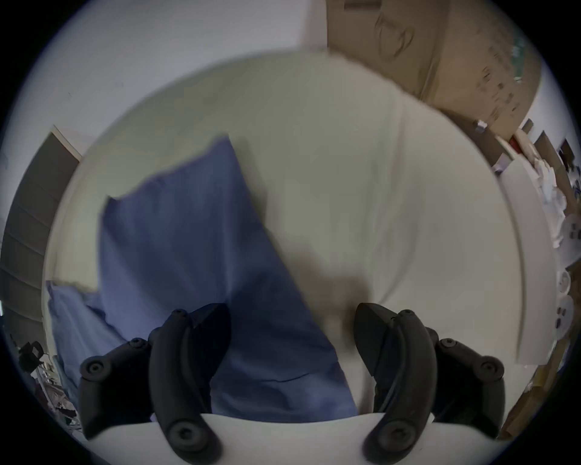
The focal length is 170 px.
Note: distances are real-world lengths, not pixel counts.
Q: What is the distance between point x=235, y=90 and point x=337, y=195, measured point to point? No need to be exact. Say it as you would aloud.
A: seventeen centimetres
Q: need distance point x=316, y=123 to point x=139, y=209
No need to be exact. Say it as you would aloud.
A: fifteen centimetres
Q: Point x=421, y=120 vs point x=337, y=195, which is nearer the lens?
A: point x=337, y=195
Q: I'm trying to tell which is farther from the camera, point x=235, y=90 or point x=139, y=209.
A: point x=235, y=90
